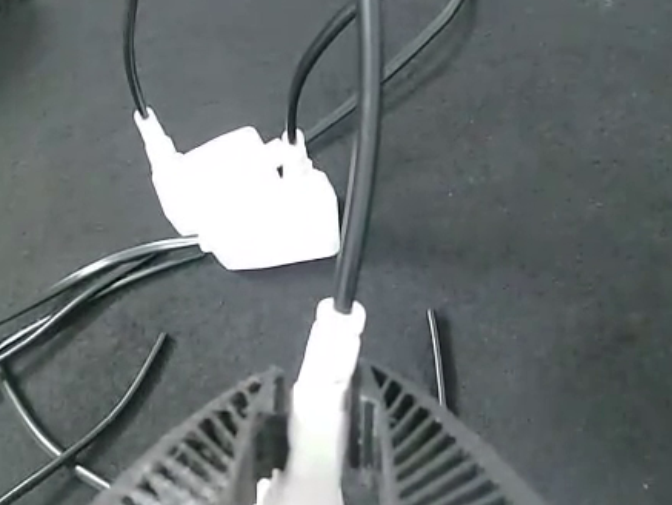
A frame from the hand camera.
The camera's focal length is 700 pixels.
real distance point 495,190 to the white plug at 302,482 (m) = 0.170
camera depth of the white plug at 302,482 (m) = 0.127
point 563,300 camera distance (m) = 0.238
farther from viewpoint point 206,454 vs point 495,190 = point 495,190
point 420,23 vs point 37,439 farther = point 420,23
